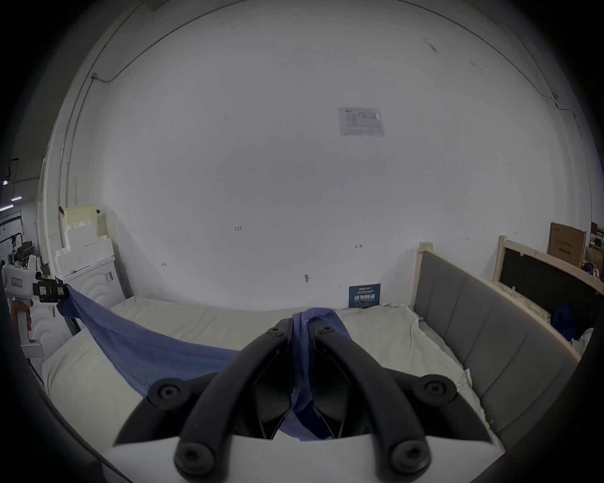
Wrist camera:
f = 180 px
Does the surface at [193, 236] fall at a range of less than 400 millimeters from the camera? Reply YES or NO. NO.
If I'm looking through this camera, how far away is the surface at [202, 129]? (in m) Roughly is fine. 0.79 meters.
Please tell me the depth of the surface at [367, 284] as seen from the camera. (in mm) 897 millimeters.
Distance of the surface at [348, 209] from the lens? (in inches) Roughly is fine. 33 inches.
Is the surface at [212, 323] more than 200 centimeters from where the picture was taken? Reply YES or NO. NO.
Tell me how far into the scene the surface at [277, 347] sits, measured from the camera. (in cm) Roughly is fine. 7 centimeters.
